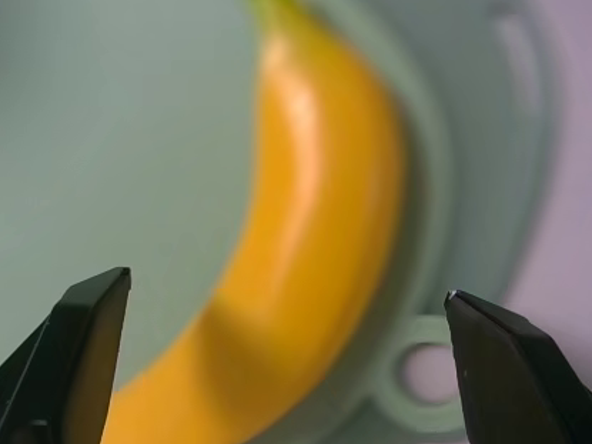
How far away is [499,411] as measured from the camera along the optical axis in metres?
0.10

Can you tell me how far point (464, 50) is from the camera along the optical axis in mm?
153

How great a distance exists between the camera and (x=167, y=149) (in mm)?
169

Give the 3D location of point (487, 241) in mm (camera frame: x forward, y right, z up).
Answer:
(155, 50, -6)

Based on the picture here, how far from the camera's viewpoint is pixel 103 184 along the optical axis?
17.5cm

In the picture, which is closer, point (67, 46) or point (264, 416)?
point (264, 416)

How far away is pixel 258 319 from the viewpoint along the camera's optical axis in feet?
0.43

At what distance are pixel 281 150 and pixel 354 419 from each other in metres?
0.08

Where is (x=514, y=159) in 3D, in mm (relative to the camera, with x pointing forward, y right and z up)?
(152, 55, 16)

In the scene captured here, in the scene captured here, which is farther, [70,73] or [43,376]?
[70,73]

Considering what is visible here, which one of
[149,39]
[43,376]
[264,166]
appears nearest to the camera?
[43,376]

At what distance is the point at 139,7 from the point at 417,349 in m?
0.13

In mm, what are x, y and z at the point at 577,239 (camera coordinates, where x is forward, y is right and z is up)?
(151, 71, -5)

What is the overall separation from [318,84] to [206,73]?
4.8 cm

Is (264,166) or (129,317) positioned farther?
(129,317)

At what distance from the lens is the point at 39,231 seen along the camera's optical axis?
0.18 m

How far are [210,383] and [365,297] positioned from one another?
0.143 feet

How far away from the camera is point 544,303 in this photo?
0.503 ft

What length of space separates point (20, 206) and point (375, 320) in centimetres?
12.2

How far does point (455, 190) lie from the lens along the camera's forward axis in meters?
0.15

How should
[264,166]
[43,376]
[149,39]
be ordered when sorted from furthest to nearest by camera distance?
[149,39] > [264,166] > [43,376]

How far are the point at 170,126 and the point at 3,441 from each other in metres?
0.12

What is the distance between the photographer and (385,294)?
154 mm
